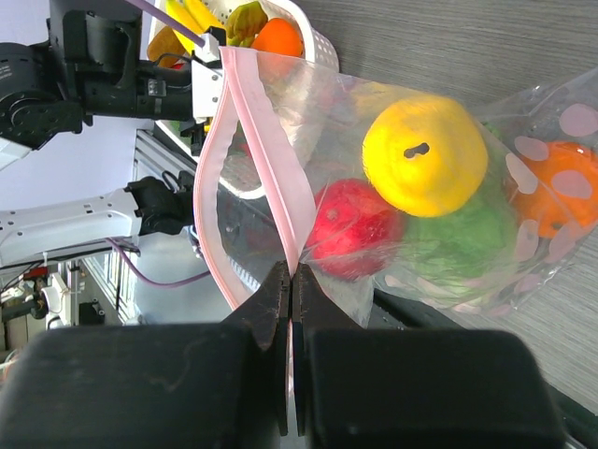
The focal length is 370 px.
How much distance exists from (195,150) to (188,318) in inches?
18.62

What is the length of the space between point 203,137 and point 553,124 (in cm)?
36.3

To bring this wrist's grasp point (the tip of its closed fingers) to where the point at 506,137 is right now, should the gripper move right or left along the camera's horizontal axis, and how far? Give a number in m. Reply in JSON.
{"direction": "right", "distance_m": 0.193}

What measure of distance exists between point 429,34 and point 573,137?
0.173 metres

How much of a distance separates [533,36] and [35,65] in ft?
1.453

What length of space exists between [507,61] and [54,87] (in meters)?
0.414

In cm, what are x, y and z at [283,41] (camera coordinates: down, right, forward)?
(-22.2, -2.1, 44.3)

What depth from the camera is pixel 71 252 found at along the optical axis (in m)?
0.823

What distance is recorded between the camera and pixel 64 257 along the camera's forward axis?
0.816m

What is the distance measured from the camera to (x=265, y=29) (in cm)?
45.0

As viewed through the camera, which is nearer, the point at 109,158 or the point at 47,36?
the point at 47,36

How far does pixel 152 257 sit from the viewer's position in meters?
0.887

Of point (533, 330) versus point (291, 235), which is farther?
point (533, 330)

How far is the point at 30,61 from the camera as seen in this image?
1.055ft

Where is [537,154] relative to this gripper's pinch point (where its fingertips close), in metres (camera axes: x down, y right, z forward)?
(-0.076, 0.201, 0.153)

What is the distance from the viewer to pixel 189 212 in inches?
24.73

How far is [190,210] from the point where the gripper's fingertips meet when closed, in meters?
0.517

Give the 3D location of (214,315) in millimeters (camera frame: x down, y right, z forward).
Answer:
(184, -173, 735)

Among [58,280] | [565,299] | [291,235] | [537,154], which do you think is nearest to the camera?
[291,235]

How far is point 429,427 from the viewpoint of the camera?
3.0cm

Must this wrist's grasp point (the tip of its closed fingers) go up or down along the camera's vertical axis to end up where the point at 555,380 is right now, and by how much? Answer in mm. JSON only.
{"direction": "down", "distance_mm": 131}

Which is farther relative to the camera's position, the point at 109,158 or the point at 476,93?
the point at 109,158

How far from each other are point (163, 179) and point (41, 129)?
459 millimetres

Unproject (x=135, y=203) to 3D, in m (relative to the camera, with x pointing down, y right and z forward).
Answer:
(-0.032, -0.254, 0.562)

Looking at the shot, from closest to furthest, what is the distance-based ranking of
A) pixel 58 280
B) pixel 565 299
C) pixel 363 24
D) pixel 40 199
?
pixel 565 299 → pixel 363 24 → pixel 40 199 → pixel 58 280

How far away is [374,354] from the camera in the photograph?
3.3 centimetres

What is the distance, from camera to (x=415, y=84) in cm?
39.6
